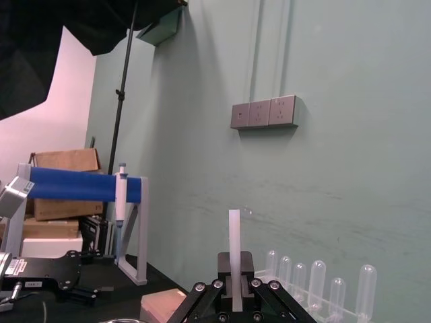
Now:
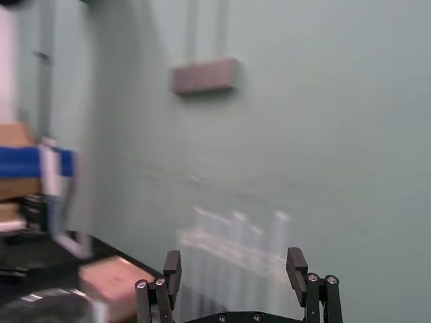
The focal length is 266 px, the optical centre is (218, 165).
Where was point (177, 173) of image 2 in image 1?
[232, 206]
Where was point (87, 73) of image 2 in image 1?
[152, 107]
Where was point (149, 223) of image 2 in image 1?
[200, 255]
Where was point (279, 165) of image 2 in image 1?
[343, 207]
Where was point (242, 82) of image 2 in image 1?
[303, 120]
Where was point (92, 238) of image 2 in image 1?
[148, 265]
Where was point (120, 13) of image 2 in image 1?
[187, 55]
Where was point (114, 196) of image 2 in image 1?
[167, 224]
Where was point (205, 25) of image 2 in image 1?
[267, 65]
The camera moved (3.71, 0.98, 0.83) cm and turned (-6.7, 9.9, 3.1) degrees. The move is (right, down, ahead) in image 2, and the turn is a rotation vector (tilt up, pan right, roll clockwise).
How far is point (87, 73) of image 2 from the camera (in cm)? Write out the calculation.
Same point in image 1: (152, 107)
Lens distortion: small
Without the rotation = (152, 107) rotated by (6.7, -9.9, -3.1) degrees = (93, 74)
Disparity in x = 93 - 87 = 6 px, too small to triangulate
Depth by eye ~ 142.4 cm
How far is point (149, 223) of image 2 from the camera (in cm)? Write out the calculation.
Same point in image 1: (200, 255)
Lens distortion: small
Without the rotation = (200, 255) rotated by (6.7, -9.9, -3.1) degrees = (158, 225)
Disparity in x = 158 - 149 = 9 px, too small to triangulate
Depth by eye ~ 107.3 cm
